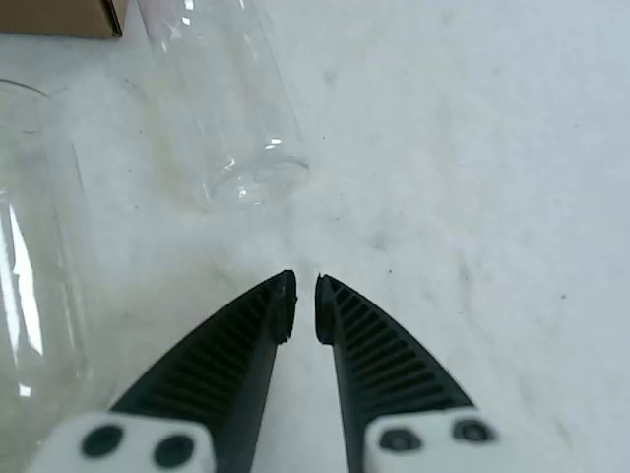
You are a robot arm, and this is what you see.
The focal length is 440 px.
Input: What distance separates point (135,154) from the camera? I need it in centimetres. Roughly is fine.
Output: Roughly 17 centimetres from the viewpoint.
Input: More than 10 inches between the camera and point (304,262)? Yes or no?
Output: No
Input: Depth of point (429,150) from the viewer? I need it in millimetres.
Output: Looks like 193 millimetres.
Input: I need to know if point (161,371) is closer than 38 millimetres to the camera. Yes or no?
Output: No
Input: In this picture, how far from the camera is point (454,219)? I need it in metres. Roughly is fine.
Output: Close to 0.18 metres.
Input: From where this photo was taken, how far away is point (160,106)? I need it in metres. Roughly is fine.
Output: Roughly 0.18 metres from the viewpoint.
